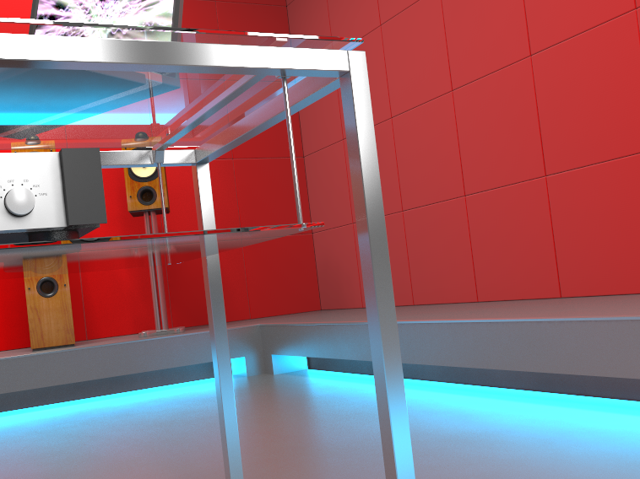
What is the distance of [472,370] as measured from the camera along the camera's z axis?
2671mm

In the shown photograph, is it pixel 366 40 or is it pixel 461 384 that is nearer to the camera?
pixel 461 384

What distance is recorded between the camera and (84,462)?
200 cm

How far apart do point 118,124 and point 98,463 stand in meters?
1.18

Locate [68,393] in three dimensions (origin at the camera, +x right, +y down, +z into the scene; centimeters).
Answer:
(-118, 72, 344)

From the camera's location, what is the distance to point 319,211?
4751mm

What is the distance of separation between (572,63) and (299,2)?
229 centimetres

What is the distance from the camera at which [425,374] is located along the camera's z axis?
2911mm

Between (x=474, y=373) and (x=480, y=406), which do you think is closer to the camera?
(x=480, y=406)

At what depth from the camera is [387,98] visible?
13.3 ft

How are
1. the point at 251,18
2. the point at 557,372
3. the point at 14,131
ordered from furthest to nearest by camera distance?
the point at 251,18 > the point at 557,372 > the point at 14,131

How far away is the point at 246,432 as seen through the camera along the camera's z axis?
2.20 meters

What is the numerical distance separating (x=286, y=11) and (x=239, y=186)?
1.23 meters

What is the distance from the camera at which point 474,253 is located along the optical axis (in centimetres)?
352

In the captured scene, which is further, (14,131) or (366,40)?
(366,40)

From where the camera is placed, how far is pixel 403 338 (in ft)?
8.78

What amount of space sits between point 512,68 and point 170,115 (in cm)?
243

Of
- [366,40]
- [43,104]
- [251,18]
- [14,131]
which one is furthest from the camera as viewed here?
[251,18]

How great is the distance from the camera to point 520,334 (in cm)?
218

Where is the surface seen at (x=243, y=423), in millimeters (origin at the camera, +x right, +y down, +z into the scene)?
(-243, 586, 2352)

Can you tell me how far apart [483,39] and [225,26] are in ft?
6.31

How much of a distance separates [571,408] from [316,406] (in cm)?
85

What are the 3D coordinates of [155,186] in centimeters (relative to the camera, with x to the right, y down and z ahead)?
(-84, -27, 379)
